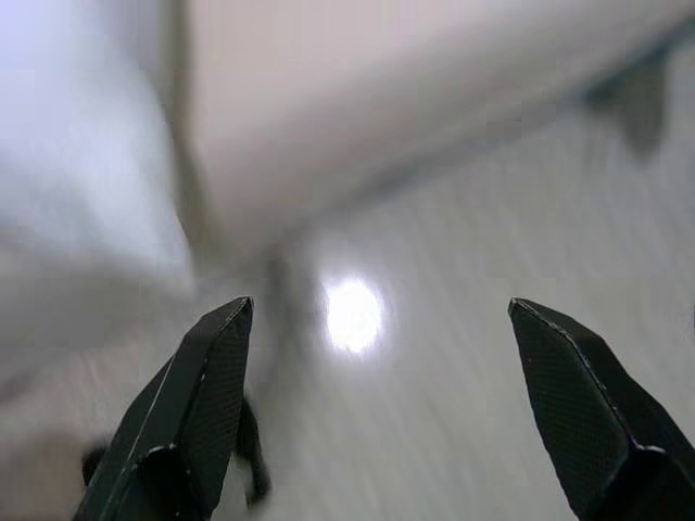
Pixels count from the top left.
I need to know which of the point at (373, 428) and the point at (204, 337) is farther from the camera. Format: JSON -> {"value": "point at (373, 428)"}
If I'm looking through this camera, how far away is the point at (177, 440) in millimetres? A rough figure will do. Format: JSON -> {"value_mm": 66}
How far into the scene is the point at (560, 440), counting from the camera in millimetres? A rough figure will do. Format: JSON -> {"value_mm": 86}
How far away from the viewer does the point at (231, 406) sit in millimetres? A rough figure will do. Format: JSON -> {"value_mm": 88}
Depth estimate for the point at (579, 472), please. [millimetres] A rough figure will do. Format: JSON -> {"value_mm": 79}
